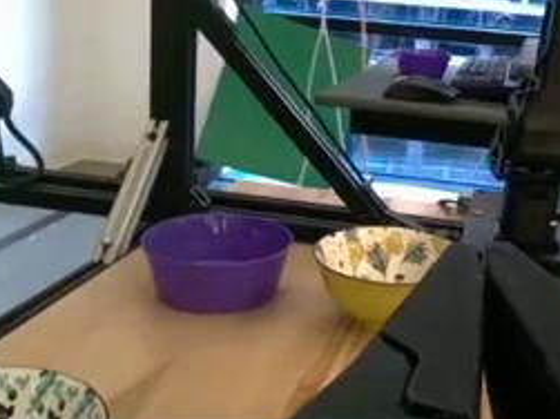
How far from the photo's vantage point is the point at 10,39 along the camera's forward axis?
3.284 meters

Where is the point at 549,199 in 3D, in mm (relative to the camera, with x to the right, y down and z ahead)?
(259, -8, 663)

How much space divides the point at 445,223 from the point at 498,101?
20.44 inches

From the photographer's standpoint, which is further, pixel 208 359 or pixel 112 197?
pixel 112 197

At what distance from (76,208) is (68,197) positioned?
15 millimetres

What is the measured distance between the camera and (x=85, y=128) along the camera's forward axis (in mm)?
3626

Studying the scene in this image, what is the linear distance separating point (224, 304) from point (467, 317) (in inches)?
20.46

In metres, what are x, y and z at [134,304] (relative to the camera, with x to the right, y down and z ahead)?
(-0.110, 0.073, 0.605)

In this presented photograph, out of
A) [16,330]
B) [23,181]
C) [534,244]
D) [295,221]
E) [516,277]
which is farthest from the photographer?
[23,181]

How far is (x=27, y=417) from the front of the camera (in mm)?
395

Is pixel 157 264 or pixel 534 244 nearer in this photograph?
pixel 157 264

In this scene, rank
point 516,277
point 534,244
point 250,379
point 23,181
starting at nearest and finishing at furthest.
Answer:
point 516,277, point 250,379, point 534,244, point 23,181

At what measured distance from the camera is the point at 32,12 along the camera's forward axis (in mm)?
3357

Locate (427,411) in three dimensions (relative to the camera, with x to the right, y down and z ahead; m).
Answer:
(0.012, 0.016, 0.059)

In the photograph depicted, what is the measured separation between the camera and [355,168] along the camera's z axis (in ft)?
2.498

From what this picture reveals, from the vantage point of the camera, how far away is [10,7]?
3251 mm

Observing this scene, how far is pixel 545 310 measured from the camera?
76 mm

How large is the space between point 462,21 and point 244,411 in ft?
10.037

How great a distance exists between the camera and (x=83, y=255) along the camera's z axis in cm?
74.5

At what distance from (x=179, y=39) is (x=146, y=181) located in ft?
0.467

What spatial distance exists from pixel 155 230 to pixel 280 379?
0.663 feet

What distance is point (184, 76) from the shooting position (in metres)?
0.734
